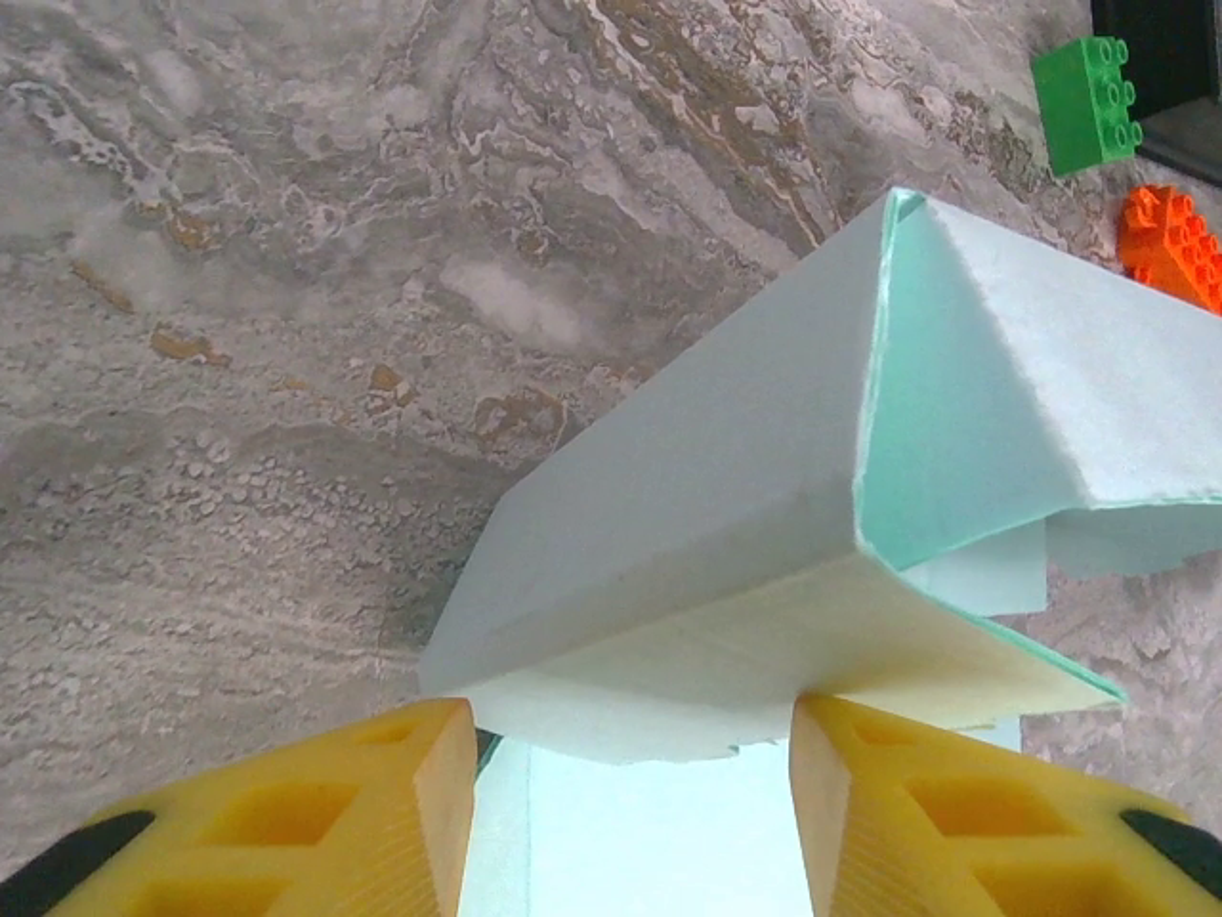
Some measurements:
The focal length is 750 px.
- Estimate the green brick's real width, not how big it looks in the image.
- The green brick: about 3.5 centimeters.
- Along the viewing direction, how far away is the green brick?
- Estimated at 28.9 centimeters.
